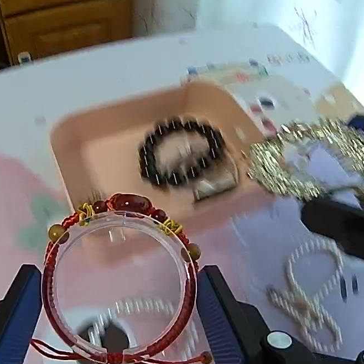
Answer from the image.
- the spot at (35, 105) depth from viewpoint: 34.6 centimetres.
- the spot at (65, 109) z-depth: 34.9 centimetres.
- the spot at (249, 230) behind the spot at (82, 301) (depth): 5.8 centimetres.
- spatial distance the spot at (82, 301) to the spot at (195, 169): 13.9 centimetres.
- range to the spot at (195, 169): 28.2 centimetres.
